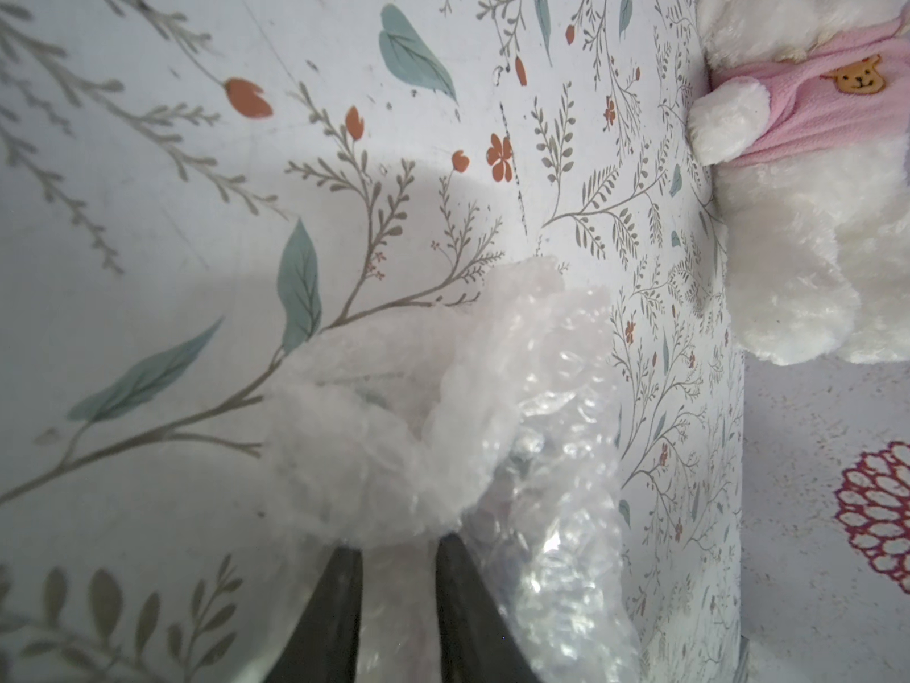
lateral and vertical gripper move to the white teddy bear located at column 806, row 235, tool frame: 11.6 inches right / 1.0 inches up.
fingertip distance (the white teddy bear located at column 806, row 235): 14.5 inches.
